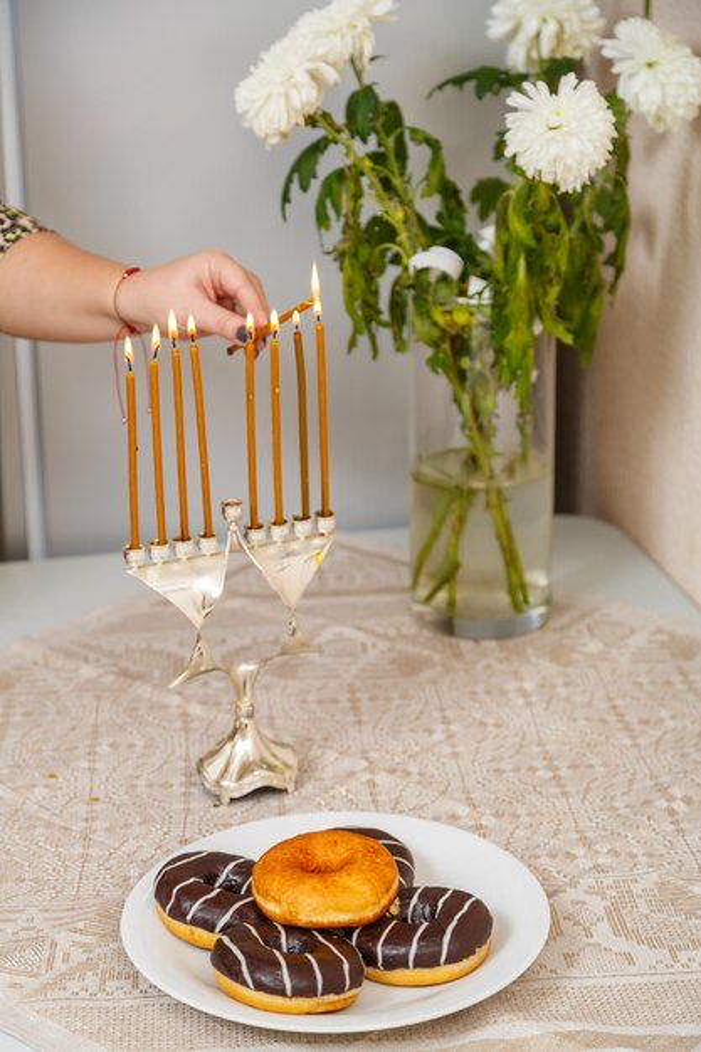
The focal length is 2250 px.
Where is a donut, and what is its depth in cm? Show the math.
Pixel: (286, 968)
Endpoints: (210, 957), (362, 978)
Apparent span = √((362 − 210)² + (978 − 957)²) = 153 px
True span ≈ 8.6 cm
Depth = focal length × true span / apparent span = 2250 × 8.6 / 153 = 126.5 cm
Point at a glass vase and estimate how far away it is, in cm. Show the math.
Pixel: (481, 489)
Endpoints: (481, 637), (484, 318)
Apparent span = √((484 − 481)² + (637 − 318)²) = 319 px
True span ≈ 26.1 cm
Depth = focal length × true span / apparent span = 2250 × 26.1 / 319 = 184.1 cm
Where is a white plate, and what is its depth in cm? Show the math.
Pixel: (374, 1000)
Endpoints: (125, 946), (548, 909)
Apparent span = √((548 − 125)² + (946 − 909)²) = 425 px
True span ≈ 25.2 cm
Depth = focal length × true span / apparent span = 2250 × 25.2 / 425 = 133.4 cm
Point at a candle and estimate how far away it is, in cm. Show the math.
Pixel: (321, 392)
Endpoints: (315, 264), (325, 513)
Apparent span = √((325 − 315)² + (513 − 264)²) = 249 px
True span ≈ 16.4 cm
Depth = focal length × true span / apparent span = 2250 × 16.4 / 249 = 148.2 cm
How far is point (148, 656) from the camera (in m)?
1.807
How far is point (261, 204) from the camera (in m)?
2.113
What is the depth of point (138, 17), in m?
2.042
